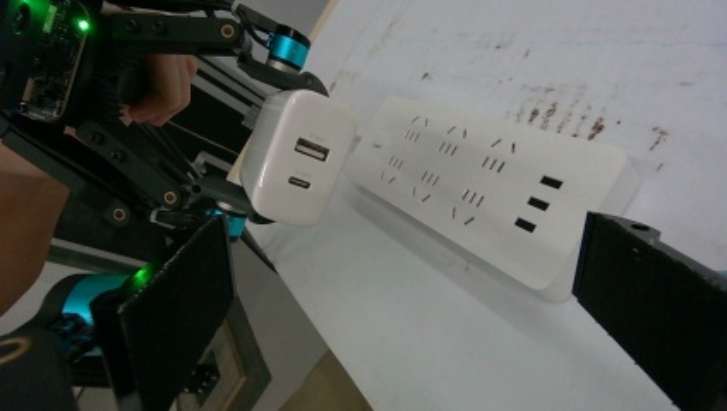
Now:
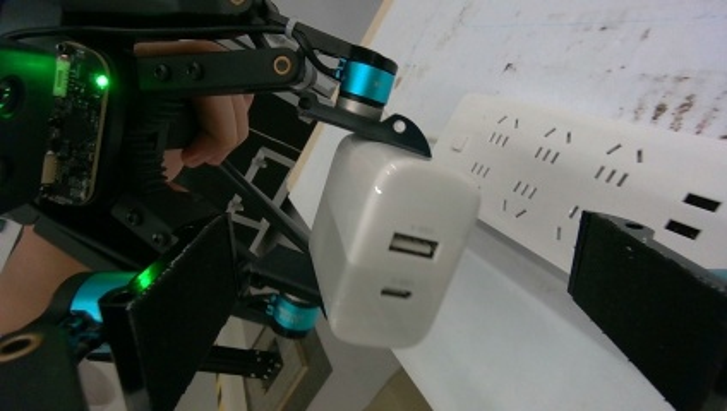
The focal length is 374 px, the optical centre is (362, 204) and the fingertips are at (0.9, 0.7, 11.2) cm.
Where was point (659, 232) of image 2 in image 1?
[524, 206]
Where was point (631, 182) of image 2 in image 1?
[507, 168]
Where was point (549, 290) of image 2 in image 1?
[450, 264]
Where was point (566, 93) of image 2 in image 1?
[469, 99]
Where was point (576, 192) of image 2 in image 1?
[468, 178]
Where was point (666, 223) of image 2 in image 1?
[528, 200]
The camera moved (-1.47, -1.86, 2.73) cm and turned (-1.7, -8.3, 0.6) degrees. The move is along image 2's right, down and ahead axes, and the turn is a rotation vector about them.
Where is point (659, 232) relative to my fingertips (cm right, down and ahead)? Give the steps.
In image 1: (524, 206)
Lens distortion: small
Corrected for the turn = (524, 206) rotated by (1.7, 8.3, -0.6) degrees = (593, 192)
Disparity in x = 593 - 659 = -66 px
Pixels from centre = 593 - 362 = 231 px
Depth = (focal length · move right - pixels from centre · move ahead) / disparity = (374 · (-1.47) - 231 · 2.73) / (-66) = (-549.78 - 630.63) / (-66) = -1180.41 / (-66) = 17.9 cm
Right of the camera = (x - centre x) · depth / focal length = (659 - 362) · 17.9 / 374 = 14.2 cm
Down from the camera = (y - centre y) · depth / focal length = (232 - 204) · 17.9 / 374 = 1.3 cm
Offset = (right, down, depth) - fingertips = (14.2, 1.3, 17.9) - (0.9, 0.7, 11.2) = (13.3, 0.6, 6.7) cm
Would closing now pinch that exact spot? no
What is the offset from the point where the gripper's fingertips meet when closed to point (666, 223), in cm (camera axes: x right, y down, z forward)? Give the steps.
In image 1: (528, 200)
Lens distortion: small
Corrected for the turn = (528, 200) rotated by (1.7, 8.3, -0.6) degrees = (598, 186)
Disparity in x = 598 - 666 = -68 px
Pixels from centre = 598 - 362 = 236 px
Depth = (focal length · move right - pixels from centre · move ahead) / disparity = (374 · (-1.47) - 236 · 2.73) / (-68) = (-549.78 - 644.28) / (-68) = -1194.06 / (-68) = 17.6 cm
Right of the camera = (x - centre x) · depth / focal length = (666 - 362) · 17.6 / 374 = 14.3 cm
Down from the camera = (y - centre y) · depth / focal length = (223 - 204) · 17.6 / 374 = 0.9 cm
Offset = (right, down, depth) - fingertips = (14.3, 0.9, 17.6) - (0.9, 0.7, 11.2) = (13.4, 0.2, 6.4) cm
Would closing now pinch that exact spot? no
